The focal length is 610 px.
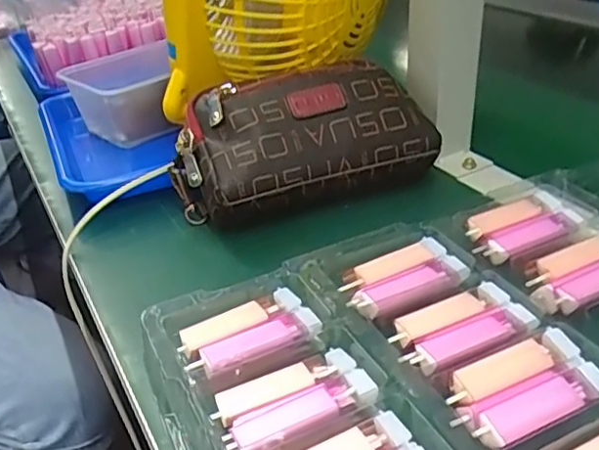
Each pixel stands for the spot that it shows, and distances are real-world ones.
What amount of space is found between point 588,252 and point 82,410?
1.739 feet

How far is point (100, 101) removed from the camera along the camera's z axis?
566 mm

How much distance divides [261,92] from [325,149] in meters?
0.063

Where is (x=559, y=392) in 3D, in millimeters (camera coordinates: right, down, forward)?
(121, 78, 293)

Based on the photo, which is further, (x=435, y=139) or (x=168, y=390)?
(x=435, y=139)

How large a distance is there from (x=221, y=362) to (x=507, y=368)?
14.2 cm

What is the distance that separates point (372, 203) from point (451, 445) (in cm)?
24.4

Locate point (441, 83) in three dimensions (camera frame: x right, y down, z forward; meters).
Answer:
(0.109, -0.109, 0.482)

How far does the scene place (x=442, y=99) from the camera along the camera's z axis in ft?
1.610

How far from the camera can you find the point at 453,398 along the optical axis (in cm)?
29.0

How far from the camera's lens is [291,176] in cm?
43.2

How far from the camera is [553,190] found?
17.38 inches

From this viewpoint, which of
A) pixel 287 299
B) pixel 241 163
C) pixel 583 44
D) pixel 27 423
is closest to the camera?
pixel 287 299

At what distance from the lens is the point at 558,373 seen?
302mm

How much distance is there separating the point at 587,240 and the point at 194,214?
26.8 cm

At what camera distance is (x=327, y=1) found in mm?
461

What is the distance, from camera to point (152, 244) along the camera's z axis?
0.468m

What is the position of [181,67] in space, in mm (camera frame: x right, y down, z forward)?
(-95, -126, 488)

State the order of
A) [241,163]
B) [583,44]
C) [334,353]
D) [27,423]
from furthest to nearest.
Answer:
[583,44] → [27,423] → [241,163] → [334,353]

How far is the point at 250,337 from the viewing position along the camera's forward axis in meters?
0.328

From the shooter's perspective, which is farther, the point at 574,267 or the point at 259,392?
the point at 574,267

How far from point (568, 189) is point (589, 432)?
0.219 m

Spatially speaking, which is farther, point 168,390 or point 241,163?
point 241,163
